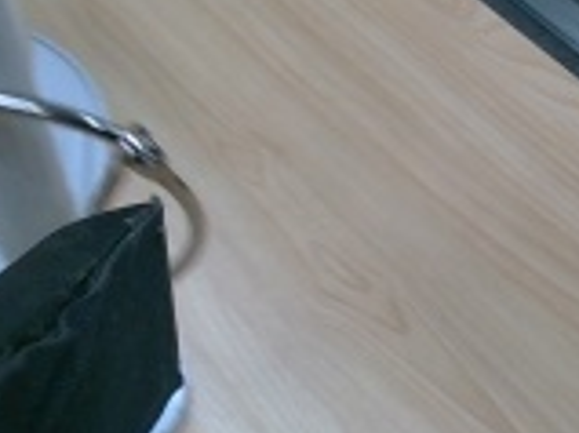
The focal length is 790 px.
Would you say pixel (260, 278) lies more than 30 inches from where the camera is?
No.
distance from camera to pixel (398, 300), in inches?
About 13.9 inches.
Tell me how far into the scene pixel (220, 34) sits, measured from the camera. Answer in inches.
About 17.1 inches.
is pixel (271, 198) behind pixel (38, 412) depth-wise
Yes.
